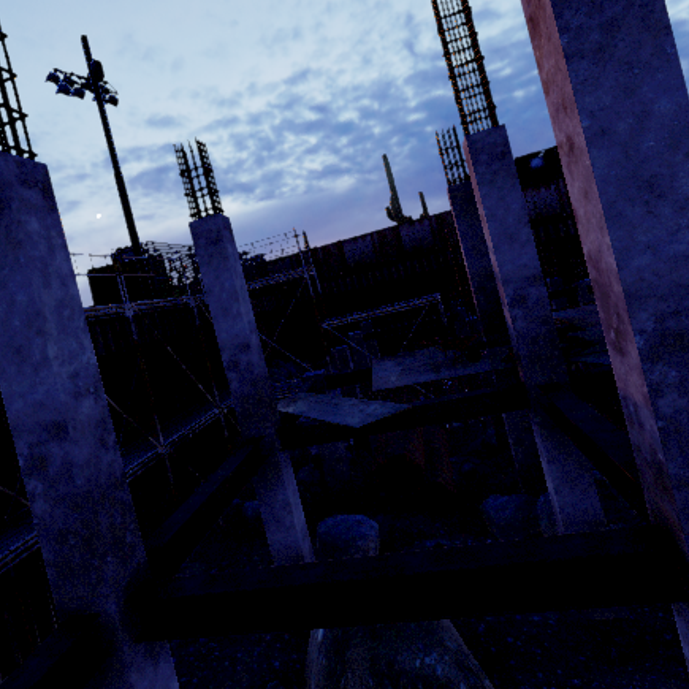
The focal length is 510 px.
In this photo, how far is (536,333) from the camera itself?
847 cm

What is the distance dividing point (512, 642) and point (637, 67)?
8.85 meters

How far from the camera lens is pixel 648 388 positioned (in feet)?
11.8

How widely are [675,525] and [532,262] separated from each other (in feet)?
17.2

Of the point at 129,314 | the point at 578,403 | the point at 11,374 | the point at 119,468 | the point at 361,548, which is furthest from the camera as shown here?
the point at 129,314

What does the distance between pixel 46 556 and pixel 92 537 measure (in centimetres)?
54

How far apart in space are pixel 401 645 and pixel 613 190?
5.02m

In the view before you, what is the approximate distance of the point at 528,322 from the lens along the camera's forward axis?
846 cm

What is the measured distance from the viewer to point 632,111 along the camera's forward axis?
11.0 feet

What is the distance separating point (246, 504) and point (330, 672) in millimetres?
7960

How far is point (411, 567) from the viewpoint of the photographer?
4.20m

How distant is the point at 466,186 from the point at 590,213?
9.91 meters

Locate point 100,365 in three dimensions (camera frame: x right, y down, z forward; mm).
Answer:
(-7062, 588, 13905)

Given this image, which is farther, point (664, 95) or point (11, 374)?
point (11, 374)

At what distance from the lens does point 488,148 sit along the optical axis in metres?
8.14

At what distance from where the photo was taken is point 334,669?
628cm

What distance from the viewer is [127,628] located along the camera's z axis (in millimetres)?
4535

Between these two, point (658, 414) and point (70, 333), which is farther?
point (70, 333)

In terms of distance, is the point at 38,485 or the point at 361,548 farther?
the point at 361,548

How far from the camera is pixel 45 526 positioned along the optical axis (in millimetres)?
4403

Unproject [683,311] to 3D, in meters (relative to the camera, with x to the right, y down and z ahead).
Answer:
(2.11, -0.23, 3.49)

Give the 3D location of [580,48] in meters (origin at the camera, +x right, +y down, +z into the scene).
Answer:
(1.49, -1.92, 3.33)

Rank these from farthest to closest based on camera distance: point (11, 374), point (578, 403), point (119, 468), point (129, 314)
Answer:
1. point (129, 314)
2. point (578, 403)
3. point (119, 468)
4. point (11, 374)
